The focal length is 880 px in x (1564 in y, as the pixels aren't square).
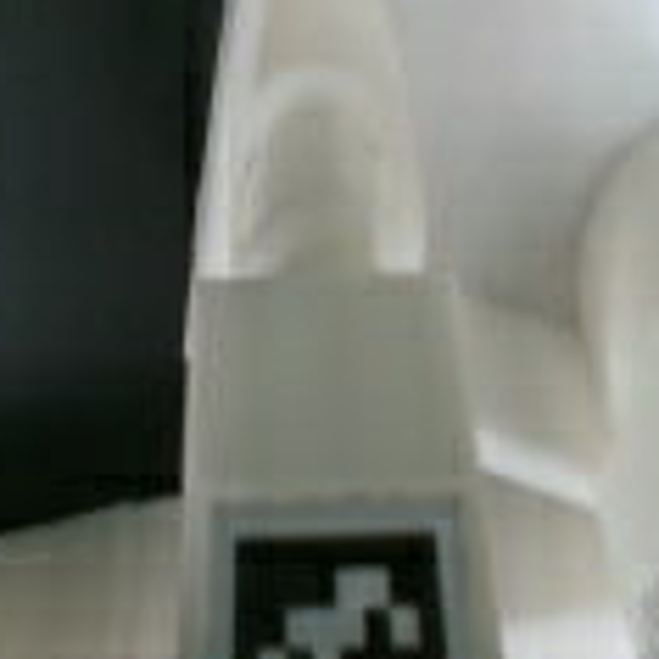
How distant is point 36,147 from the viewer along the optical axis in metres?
0.158

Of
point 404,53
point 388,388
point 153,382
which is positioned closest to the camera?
point 388,388

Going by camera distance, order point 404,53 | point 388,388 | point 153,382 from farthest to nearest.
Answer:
point 153,382 > point 404,53 > point 388,388

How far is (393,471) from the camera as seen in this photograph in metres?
0.079

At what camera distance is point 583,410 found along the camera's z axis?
0.503 feet

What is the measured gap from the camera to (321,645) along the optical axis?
72 mm

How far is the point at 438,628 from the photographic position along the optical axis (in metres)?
0.073

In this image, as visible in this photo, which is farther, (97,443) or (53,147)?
(97,443)

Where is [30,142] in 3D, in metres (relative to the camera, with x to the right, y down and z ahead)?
(-0.054, -0.019, 0.158)

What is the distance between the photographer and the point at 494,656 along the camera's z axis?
0.072 metres

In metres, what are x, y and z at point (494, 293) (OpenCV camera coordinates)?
(0.031, -0.004, 0.167)

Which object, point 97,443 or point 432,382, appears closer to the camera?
point 432,382

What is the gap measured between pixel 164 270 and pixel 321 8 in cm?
4.9

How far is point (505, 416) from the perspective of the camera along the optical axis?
0.151m

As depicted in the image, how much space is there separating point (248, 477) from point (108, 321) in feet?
0.328

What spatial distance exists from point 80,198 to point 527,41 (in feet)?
0.268

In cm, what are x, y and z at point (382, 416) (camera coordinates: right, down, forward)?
(0.5, 0.5, 8.2)

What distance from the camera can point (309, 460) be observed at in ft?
0.259

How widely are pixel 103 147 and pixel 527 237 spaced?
0.078 meters

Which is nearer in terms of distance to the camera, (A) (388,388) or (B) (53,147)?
(A) (388,388)

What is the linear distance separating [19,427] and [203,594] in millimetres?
117

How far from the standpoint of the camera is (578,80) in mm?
157
